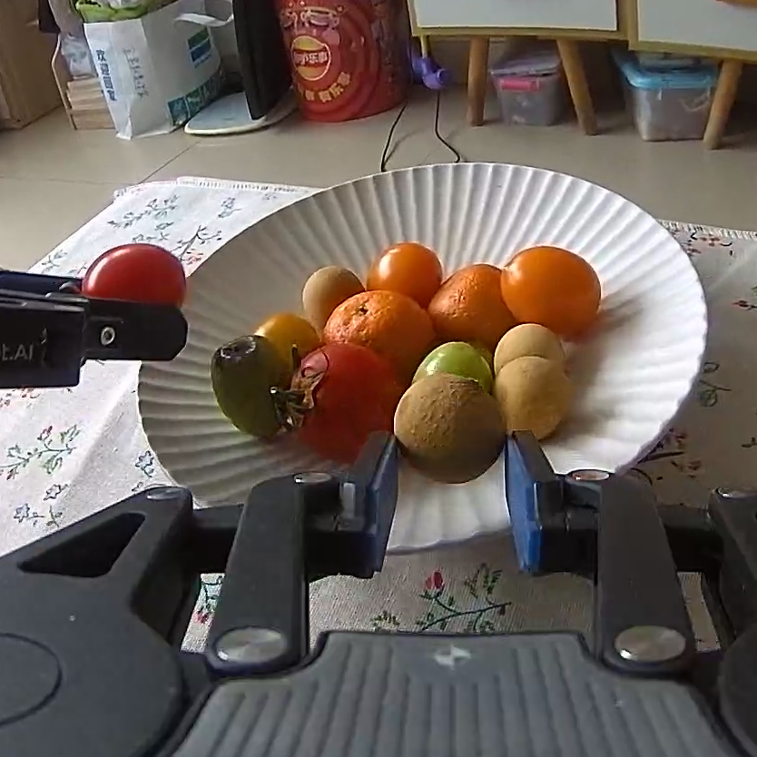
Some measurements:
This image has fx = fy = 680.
Q1. Rebuilding this photo as paper cutout layers, should the orange tomato seen at 407,270 be placed behind the kiwi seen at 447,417?
A1. Yes.

Q2. With focus locked on the kiwi, does the orange tomato seen at 407,270 sit behind the focus or in front of the focus?
A2. Behind the focus.

